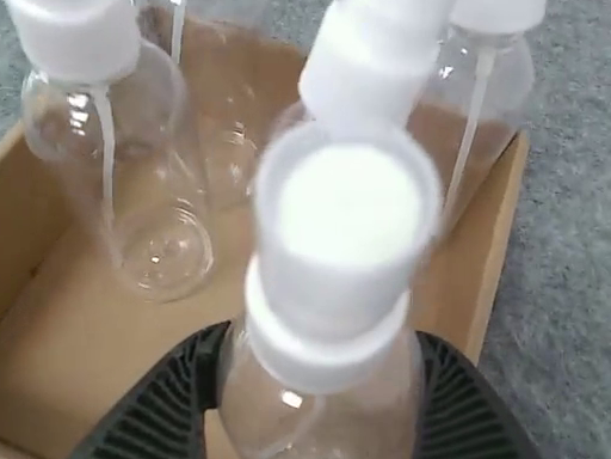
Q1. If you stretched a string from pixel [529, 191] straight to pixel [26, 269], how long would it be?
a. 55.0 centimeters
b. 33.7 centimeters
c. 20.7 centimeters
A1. c

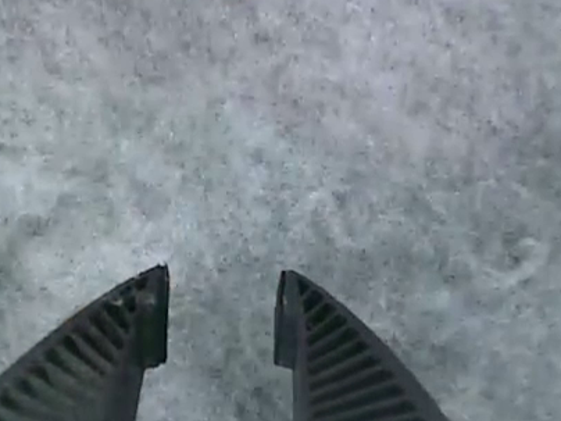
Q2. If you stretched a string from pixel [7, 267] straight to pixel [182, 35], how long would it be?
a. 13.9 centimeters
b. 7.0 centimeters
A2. b

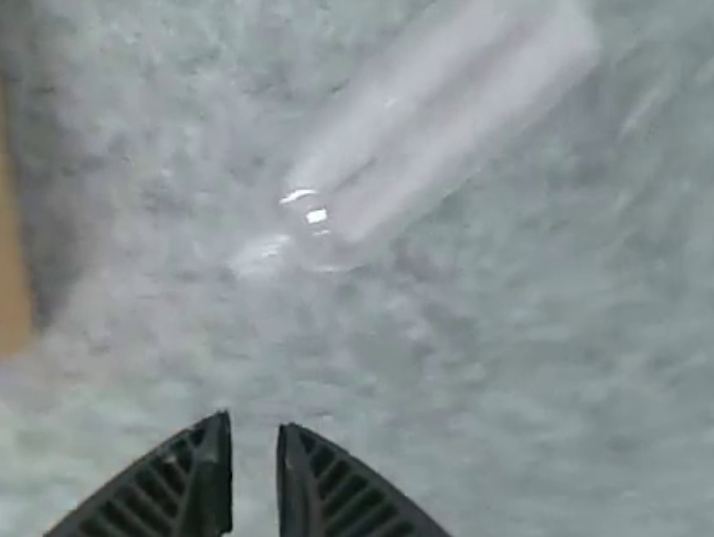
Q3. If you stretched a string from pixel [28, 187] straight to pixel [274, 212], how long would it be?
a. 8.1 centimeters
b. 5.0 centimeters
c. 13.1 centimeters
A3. a

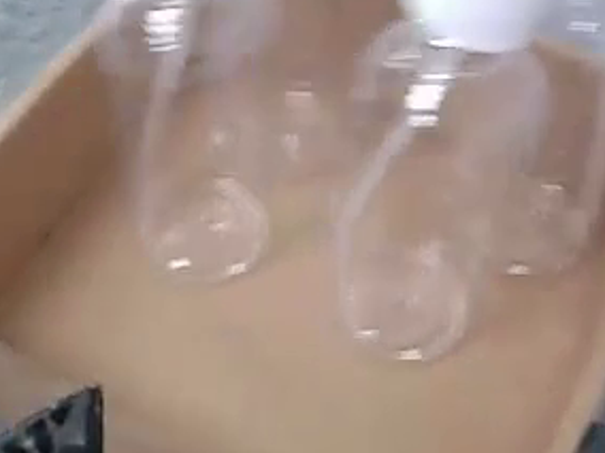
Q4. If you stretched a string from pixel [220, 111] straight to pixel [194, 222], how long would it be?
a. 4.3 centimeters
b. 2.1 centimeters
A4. a

